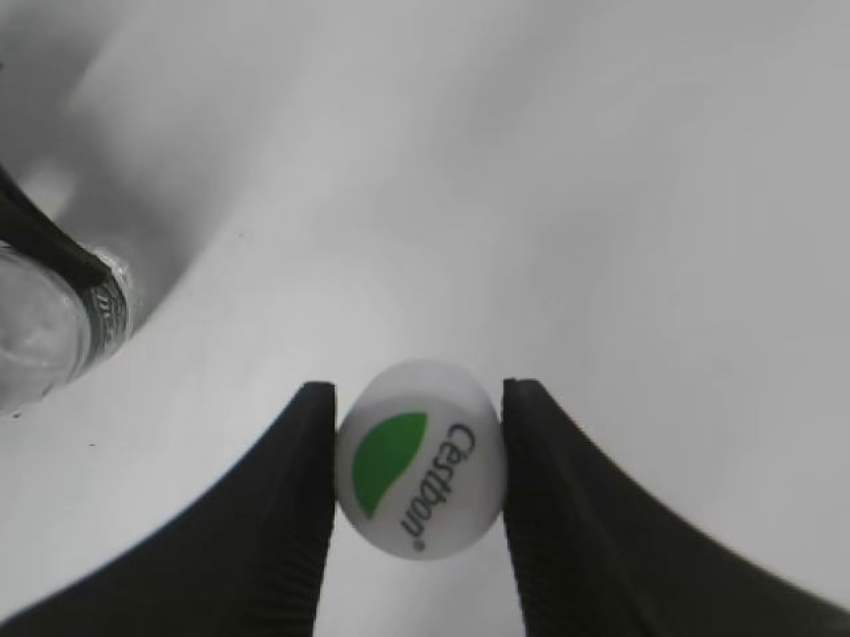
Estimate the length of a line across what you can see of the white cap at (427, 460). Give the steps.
Physical size ≈ 2.8 cm
Endpoints: (336, 460), (505, 460)
Size in pixels = 505 − 336 = 169 px
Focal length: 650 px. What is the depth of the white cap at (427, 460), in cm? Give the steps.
Distance from the camera = focal length × physical size / size in pixels = 650 × 2.8 / 169 = 10.8 cm
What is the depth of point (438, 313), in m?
0.33
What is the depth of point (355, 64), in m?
0.31
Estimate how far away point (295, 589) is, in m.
0.09
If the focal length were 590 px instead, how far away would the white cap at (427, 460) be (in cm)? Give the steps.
Distance from the camera = focal length × physical size / size in pixels = 590 × 2.8 / 169 = 9.8 cm
